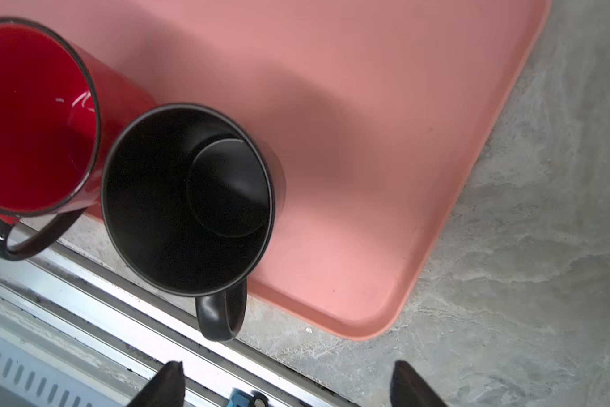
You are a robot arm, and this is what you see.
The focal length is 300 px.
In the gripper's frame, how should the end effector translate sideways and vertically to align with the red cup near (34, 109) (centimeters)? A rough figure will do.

The alignment correction needed for the red cup near (34, 109) in the gripper's frame is 16 centimeters left and 5 centimeters up.

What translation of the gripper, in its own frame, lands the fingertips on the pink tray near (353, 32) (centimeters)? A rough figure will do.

It's 5 centimeters right, 9 centimeters up and 18 centimeters forward in the gripper's frame.

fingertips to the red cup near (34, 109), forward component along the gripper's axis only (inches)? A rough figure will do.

The red cup near (34, 109) is 6 inches ahead.

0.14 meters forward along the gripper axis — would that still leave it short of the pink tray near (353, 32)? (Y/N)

Y

